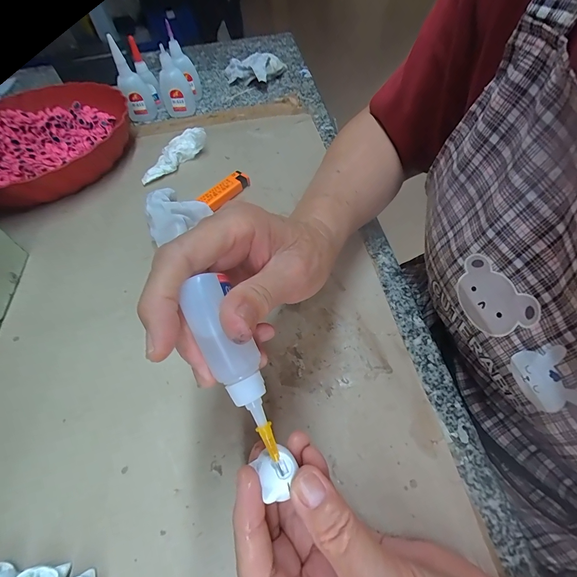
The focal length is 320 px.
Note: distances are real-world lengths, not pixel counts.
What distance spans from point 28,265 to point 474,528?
0.432m

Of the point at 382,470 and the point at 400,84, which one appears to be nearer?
the point at 382,470

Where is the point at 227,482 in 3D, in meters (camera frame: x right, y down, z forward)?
(-0.038, 0.120, 0.196)

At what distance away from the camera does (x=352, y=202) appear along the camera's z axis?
25.2 cm

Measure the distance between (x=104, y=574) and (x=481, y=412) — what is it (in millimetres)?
274

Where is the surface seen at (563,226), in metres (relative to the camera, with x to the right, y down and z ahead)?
(0.132, -0.030, 0.152)

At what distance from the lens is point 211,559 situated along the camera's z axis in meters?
0.175

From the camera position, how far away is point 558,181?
0.503 ft

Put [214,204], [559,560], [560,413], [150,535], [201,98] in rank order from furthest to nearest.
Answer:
[201,98], [214,204], [559,560], [150,535], [560,413]

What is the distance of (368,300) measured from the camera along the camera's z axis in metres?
0.272

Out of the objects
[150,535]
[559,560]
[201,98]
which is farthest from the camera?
[201,98]

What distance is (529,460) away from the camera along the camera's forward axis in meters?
0.230

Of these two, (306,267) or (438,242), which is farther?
(438,242)

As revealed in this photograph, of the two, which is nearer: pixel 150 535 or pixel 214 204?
pixel 150 535

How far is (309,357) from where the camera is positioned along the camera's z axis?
0.803ft

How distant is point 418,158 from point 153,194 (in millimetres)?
256

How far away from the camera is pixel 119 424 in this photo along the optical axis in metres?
0.221

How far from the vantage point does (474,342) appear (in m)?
0.210

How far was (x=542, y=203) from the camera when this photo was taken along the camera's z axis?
16.0 centimetres

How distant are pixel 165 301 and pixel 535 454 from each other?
27.8 centimetres

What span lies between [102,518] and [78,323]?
157 millimetres

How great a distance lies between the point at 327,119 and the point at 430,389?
403mm

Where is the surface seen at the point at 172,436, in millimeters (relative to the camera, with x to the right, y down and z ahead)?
(-79, 100, 214)
